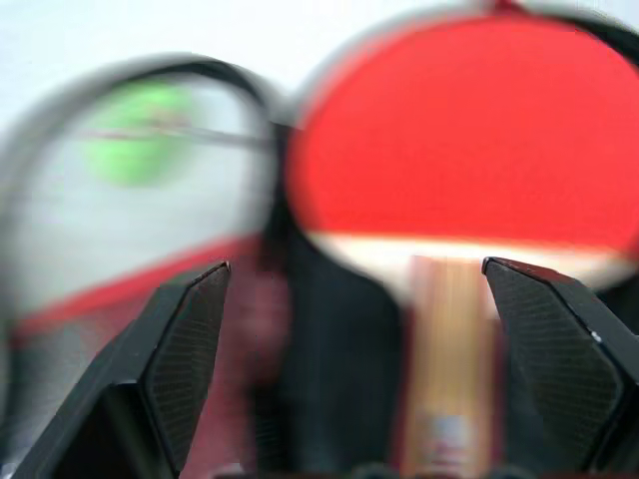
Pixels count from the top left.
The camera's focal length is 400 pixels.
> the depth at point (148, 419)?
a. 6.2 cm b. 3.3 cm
a
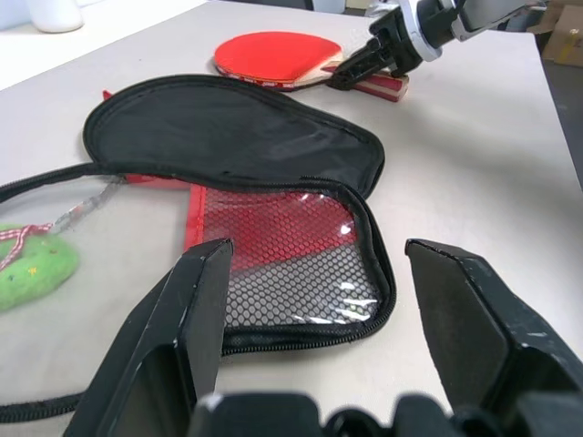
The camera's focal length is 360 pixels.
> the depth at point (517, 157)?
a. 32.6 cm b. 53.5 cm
a
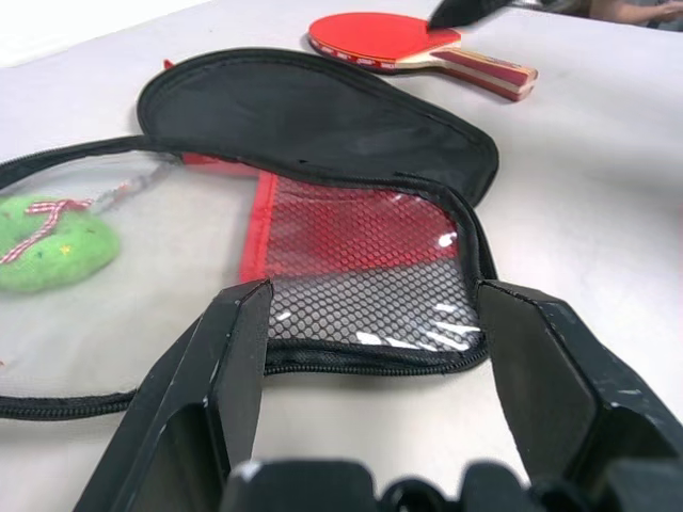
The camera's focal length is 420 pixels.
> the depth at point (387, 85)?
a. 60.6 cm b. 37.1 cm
b
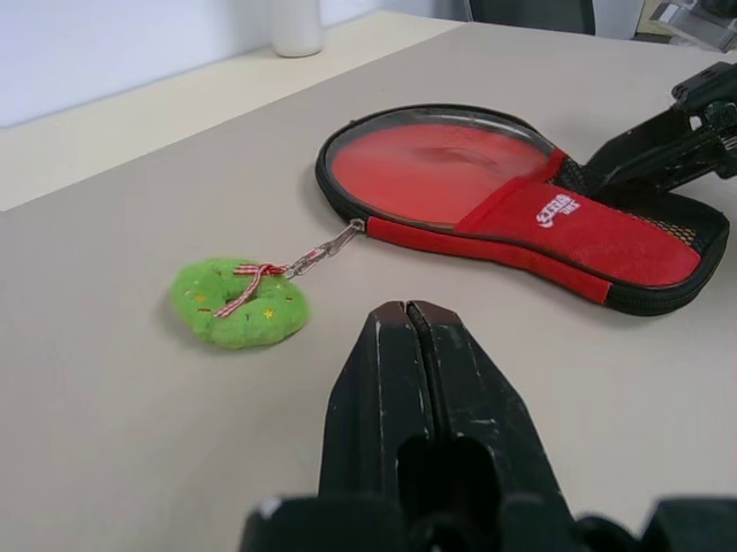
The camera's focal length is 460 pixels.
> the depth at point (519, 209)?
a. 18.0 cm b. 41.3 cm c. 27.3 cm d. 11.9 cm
c
